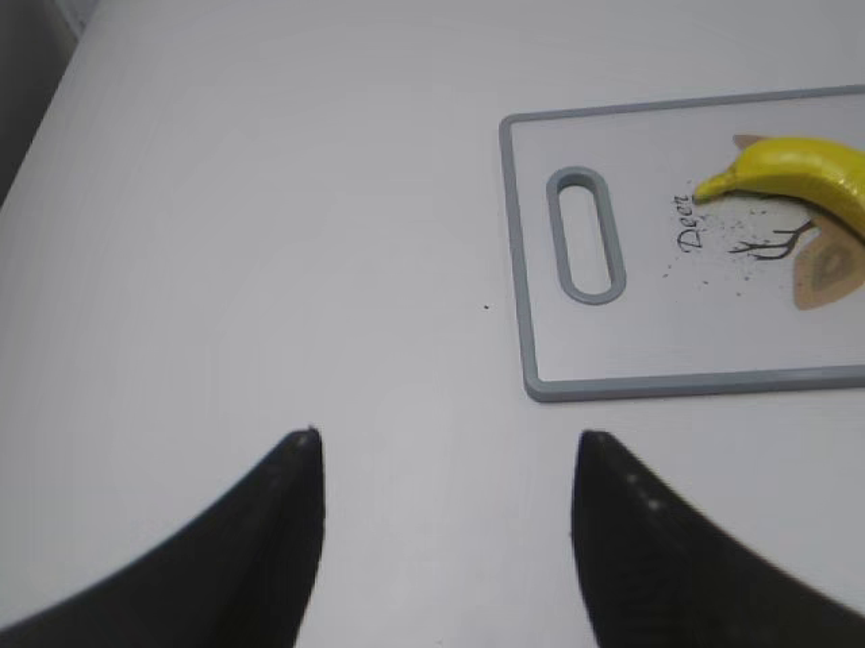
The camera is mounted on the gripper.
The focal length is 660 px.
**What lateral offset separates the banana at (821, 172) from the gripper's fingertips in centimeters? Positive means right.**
+23.0

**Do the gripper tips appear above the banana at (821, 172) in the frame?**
No.

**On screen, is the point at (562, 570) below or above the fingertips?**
Below.

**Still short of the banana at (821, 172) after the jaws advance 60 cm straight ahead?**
No.

